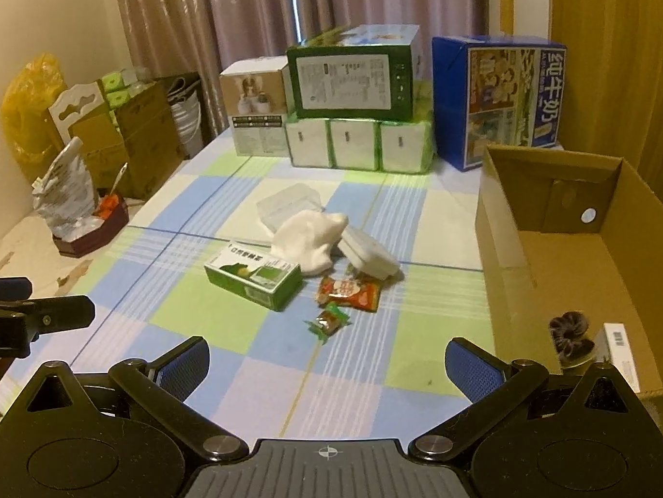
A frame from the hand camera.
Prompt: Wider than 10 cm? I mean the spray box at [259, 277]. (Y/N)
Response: N

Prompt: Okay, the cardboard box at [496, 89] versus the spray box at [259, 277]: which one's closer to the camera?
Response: Closer: the spray box

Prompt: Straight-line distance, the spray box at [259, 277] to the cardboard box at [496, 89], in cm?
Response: I get 48.1 cm.

